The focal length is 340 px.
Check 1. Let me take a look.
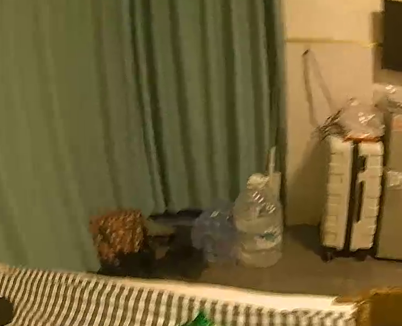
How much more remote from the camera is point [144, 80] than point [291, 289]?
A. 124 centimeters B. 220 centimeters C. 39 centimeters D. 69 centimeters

D

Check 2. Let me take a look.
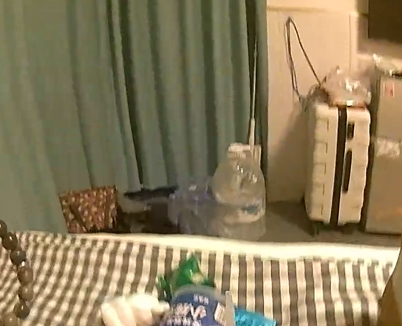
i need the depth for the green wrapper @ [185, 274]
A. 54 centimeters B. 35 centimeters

B

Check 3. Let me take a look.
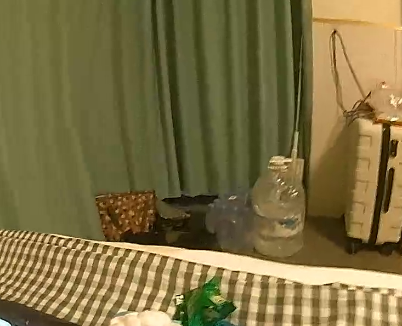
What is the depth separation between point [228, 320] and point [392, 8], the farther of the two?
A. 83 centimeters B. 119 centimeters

B

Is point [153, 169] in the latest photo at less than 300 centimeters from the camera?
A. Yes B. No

A

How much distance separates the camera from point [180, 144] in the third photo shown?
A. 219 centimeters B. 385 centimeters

A

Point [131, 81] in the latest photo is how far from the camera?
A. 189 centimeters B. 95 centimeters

A

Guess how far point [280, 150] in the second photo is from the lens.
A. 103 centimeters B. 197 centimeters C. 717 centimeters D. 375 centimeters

B

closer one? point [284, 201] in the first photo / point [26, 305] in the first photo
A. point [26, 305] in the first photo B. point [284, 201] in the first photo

A

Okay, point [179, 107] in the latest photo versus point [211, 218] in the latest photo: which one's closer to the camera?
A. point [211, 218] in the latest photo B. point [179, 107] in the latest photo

A

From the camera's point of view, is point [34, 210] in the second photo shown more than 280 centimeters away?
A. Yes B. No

B

